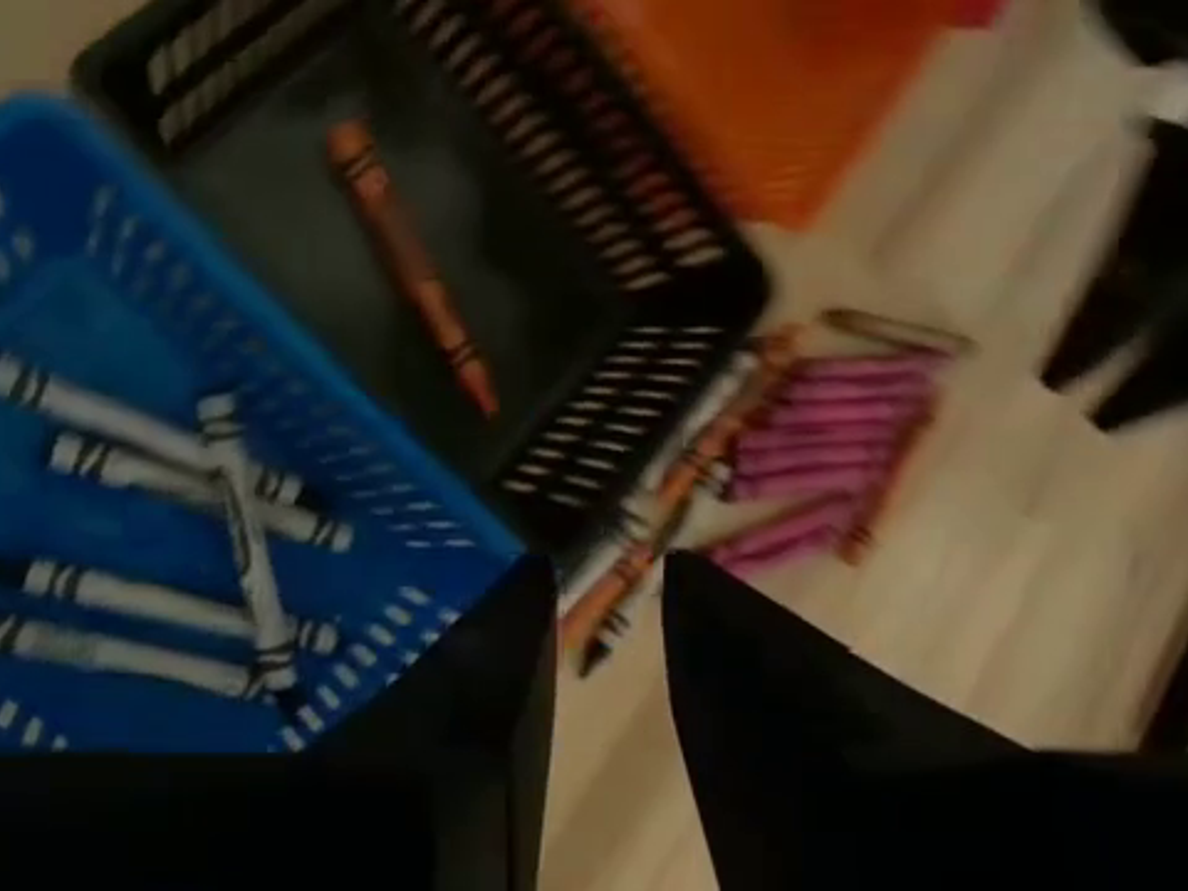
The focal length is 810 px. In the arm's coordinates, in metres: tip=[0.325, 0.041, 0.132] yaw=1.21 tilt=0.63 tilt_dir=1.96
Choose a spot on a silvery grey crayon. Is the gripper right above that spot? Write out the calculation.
Silvery grey crayon: at (219, 407)
Spot straight below the gripper: (350, 537)
Gap right in the picture ~ -0.036 m
Gap up in the picture ~ 0.033 m
Picture right, in the arm's axes = (cos(yaw), sin(yaw)) = (cos(1.21), sin(1.21)) = (0.353, 0.936)
Picture up, in the arm's axes = (-sin(yaw), cos(yaw)) = (-0.936, 0.353)
Move = gap right * picture right + gap up * picture up = -0.036 * (0.353, 0.936) + 0.033 * (-0.936, 0.353) = (-0.044, -0.022) m
New position = tip + move = (0.325, 0.041) + (-0.044, -0.022) = (0.281, 0.019) m
Length of the move = sqrt((-0.044)**2 + (-0.022)**2) = 0.049 m
Lined up (within 0.02 m)? 0.049 >= 0.02, so no
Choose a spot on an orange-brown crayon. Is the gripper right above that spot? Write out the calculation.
Orange-brown crayon: at (352, 149)
Spot straight below the gripper: (350, 537)
Gap right in the picture ~ -0.003 m
Gap up in the picture ~ 0.108 m
Picture right, in the arm's axes = (cos(yaw), sin(yaw)) = (cos(1.21), sin(1.21)) = (0.353, 0.936)
Picture up, in the arm's axes = (-sin(yaw), cos(yaw)) = (-0.936, 0.353)
Move = gap right * picture right + gap up * picture up = -0.003 * (0.353, 0.936) + 0.108 * (-0.936, 0.353) = (-0.102, 0.035) m
New position = tip + move = (0.325, 0.041) + (-0.102, 0.035) = (0.223, 0.076) m
Length of the move = sqrt((-0.102)**2 + 0.035**2) = 0.108 m
Lined up (within 0.02 m)? 0.108 >= 0.02, so no
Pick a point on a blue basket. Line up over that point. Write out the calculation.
Blue basket: at (25, 251)
Spot straight below the gripper: (350, 537)
Gap right in the picture ~ -0.079 m
Gap up in the picture ~ 0.068 m
Picture right, in the arm's axes = (cos(yaw), sin(yaw)) = (cos(1.21), sin(1.21)) = (0.353, 0.936)
Picture up, in the arm's axes = (-sin(yaw), cos(yaw)) = (-0.936, 0.353)
Move = gap right * picture right + gap up * picture up = -0.079 * (0.353, 0.936) + 0.068 * (-0.936, 0.353) = (-0.092, -0.050) m
New position = tip + move = (0.325, 0.041) + (-0.092, -0.050) = (0.233, -0.009) m
Length of the move = sqrt((-0.092)**2 + (-0.050)**2) = 0.105 m
Lined up before moving (within 0.02 m)? 0.105 >= 0.02, so no
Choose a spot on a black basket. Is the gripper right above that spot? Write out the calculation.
Black basket: at (605, 275)
Spot straight below the gripper: (350, 537)
Gap right in the picture ~ 0.083 m
Gap up in the picture ~ 0.085 m
Picture right, in the arm's axes = (cos(yaw), sin(yaw)) = (cos(1.21), sin(1.21)) = (0.353, 0.936)
Picture up, in the arm's axes = (-sin(yaw), cos(yaw)) = (-0.936, 0.353)
Move = gap right * picture right + gap up * picture up = 0.083 * (0.353, 0.936) + 0.085 * (-0.936, 0.353) = (-0.050, 0.108) m
New position = tip + move = (0.325, 0.041) + (-0.050, 0.108) = (0.275, 0.149) m
Length of the move = sqrt((-0.050)**2 + 0.108**2) = 0.119 m
Lined up (within 0.02 m)? 0.119 >= 0.02, so no
